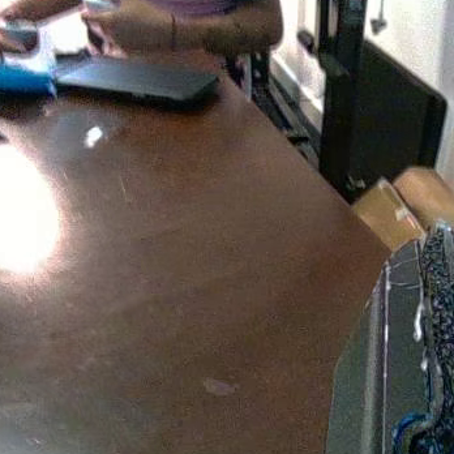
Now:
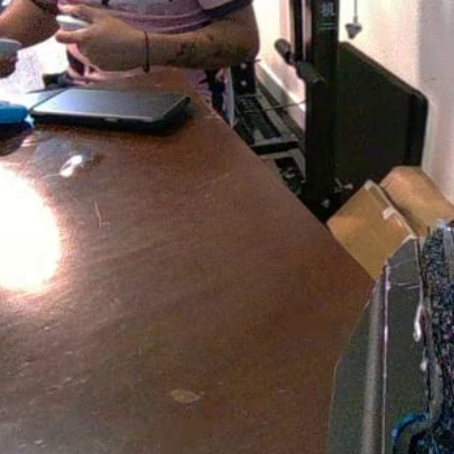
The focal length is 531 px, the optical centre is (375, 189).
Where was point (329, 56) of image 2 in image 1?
[353, 50]
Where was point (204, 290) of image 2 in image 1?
[235, 275]
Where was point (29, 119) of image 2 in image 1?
[53, 89]
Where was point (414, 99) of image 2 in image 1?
[433, 101]
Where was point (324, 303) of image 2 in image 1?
[362, 297]
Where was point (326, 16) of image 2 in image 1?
[354, 9]
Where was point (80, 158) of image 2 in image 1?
[104, 132]
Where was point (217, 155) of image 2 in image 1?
[245, 139]
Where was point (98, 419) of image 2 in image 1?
[125, 405]
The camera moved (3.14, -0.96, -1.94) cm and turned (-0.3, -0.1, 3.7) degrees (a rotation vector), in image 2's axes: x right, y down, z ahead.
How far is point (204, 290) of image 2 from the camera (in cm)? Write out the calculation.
In image 1: (235, 275)
Lens distortion: small
With the camera's turn undone = (235, 275) rotated by (0.3, 0.1, -3.7) degrees = (242, 281)
Parallax in x = 242 - 204 = 38 px
Pixels from centre = 242 - 375 = -133 px
Depth = (focal length × move right - pixels from centre × move ahead) / parallax = (531 × 3.14 - (-133) × (-1.94)) / 38 = (1667.34 - 258.02) / 38 = 1409.32 / 38 = 37.1 cm
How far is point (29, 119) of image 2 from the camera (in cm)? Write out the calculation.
In image 1: (53, 89)
Lens distortion: too large to triangulate
Estimated depth ≈ 57.4 cm
